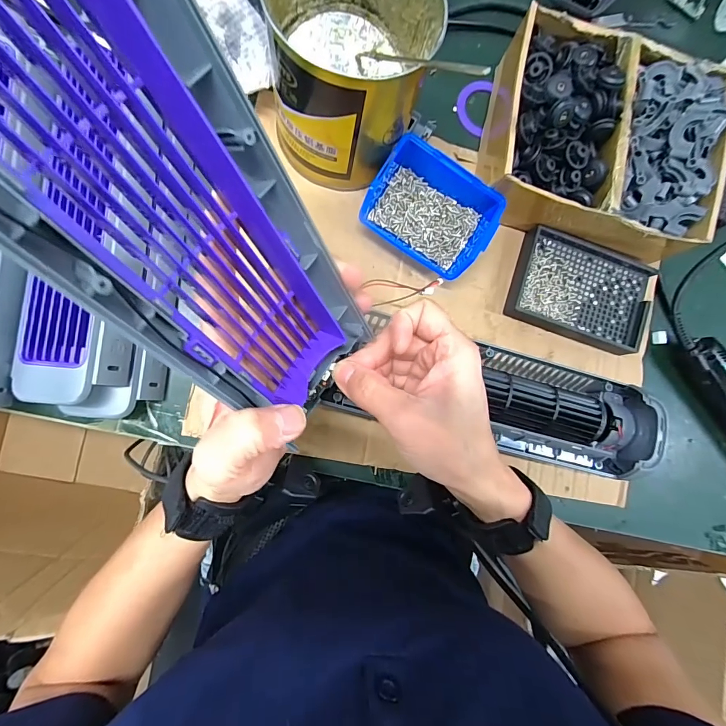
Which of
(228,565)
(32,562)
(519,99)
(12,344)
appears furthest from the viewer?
(32,562)

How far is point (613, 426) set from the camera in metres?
0.33

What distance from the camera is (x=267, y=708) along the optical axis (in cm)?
17.2

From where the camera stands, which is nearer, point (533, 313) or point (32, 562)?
point (533, 313)

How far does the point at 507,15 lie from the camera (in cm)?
39.4

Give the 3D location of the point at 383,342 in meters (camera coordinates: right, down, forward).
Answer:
(0.013, -0.013, 0.241)

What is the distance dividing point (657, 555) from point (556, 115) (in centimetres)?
79.3

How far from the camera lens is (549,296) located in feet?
1.21

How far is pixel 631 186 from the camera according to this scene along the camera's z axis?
13.33 inches

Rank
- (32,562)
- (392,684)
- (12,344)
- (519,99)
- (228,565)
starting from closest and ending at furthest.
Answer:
(392,684)
(12,344)
(519,99)
(228,565)
(32,562)

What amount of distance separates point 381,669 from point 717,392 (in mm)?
426

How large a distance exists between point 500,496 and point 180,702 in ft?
0.64

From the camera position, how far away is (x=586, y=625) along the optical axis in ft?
0.89

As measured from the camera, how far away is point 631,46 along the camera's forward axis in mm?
335

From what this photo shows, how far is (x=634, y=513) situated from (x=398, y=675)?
332 mm

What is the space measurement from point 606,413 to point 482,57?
1.234ft

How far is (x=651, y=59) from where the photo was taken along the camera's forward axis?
0.34 metres

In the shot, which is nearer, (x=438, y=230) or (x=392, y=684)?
(x=392, y=684)

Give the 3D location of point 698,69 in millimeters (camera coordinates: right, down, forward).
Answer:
(304, -266, 342)

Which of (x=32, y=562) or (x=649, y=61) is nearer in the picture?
(x=649, y=61)

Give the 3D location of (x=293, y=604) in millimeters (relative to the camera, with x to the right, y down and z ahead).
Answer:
(-43, 149, 233)

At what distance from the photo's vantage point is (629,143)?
1.068 ft

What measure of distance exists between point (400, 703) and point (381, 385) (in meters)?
0.15
